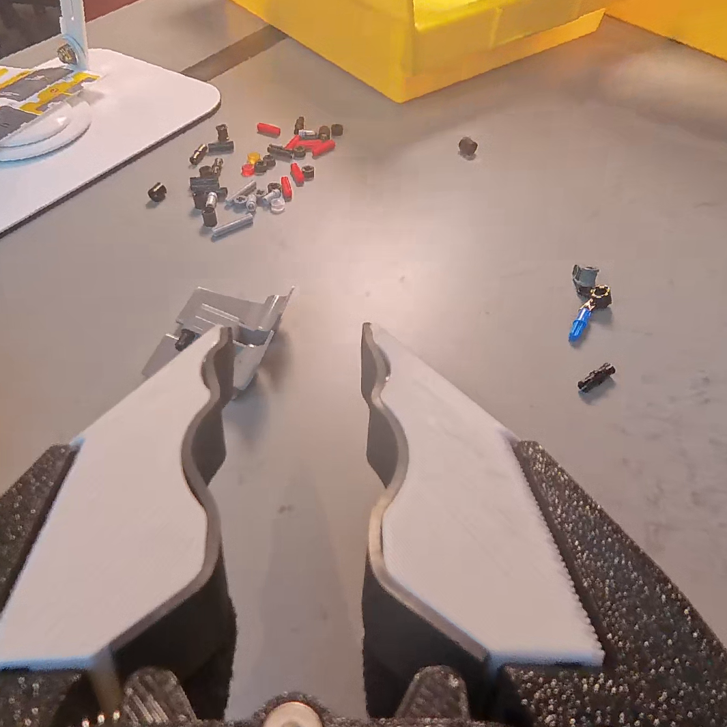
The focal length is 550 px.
Estimate depth: the blue pin at (581, 322). Answer in cm. Answer: 24.5
How far off is the spot at (703, 329) from whoever took this picture in cm? Answer: 25.2
depth of the spot at (321, 249)
Answer in cm. Answer: 28.3
Which is at less depth: the spot at (649, 430) or the spot at (148, 511)? Answer: spot at (148, 511)
At what distance from the camera does the spot at (715, 148) appear in cm? Answer: 34.4
What's the depth of the spot at (121, 432) in this frame in cm? Answer: 9.3
